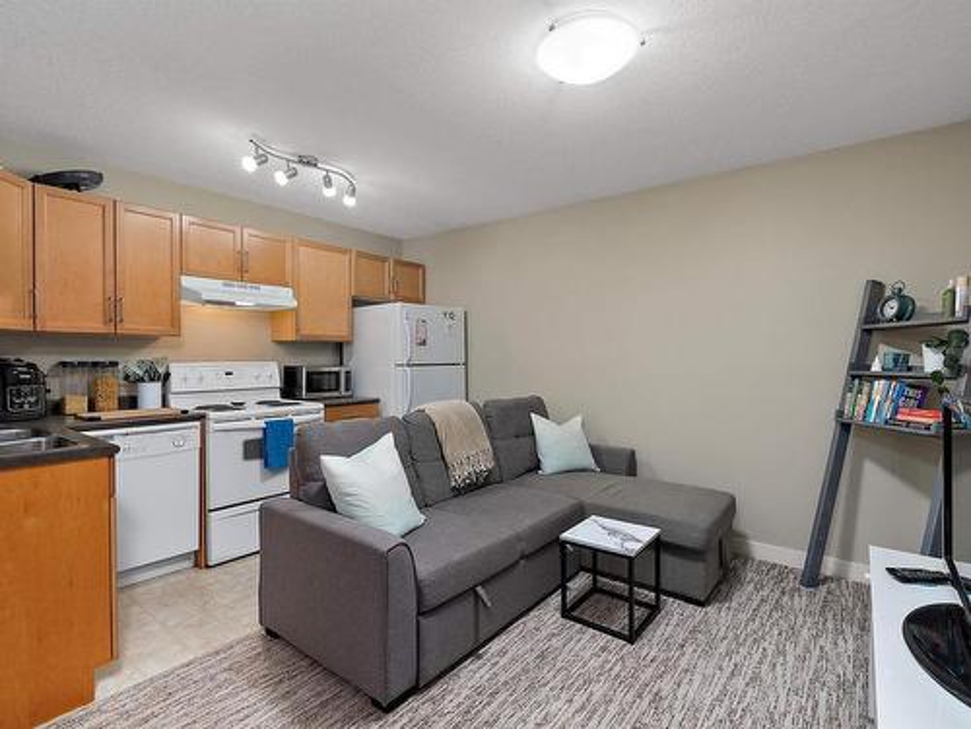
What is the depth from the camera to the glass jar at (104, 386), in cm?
302.7
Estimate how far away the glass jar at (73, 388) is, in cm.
300.0
